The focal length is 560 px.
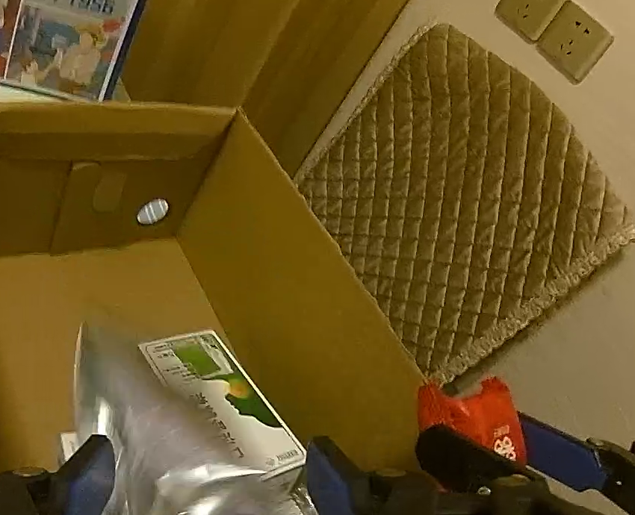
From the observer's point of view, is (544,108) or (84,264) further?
(544,108)

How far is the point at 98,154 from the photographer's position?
316 millimetres

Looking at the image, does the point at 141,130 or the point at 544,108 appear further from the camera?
the point at 544,108

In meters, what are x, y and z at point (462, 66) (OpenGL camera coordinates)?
(0.206, 0.264, -0.725)

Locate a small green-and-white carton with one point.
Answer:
(224, 405)

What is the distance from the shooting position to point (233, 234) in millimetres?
380

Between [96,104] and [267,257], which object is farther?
[267,257]

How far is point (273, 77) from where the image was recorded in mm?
823

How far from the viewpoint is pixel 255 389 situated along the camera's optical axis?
32.0 cm

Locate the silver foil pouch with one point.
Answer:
[164, 495]

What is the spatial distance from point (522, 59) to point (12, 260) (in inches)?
26.80

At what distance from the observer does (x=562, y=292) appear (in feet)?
2.06

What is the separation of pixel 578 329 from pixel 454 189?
249 millimetres

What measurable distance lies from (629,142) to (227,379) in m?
0.59

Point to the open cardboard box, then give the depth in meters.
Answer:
(284, 256), 0.345 meters

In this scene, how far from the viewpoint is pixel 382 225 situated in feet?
2.67

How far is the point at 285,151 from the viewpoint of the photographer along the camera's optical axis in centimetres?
98.3

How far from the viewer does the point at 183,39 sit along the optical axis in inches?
26.78

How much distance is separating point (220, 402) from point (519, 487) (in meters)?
0.23

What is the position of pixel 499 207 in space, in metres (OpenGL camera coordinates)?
(0.235, 0.067, -0.693)
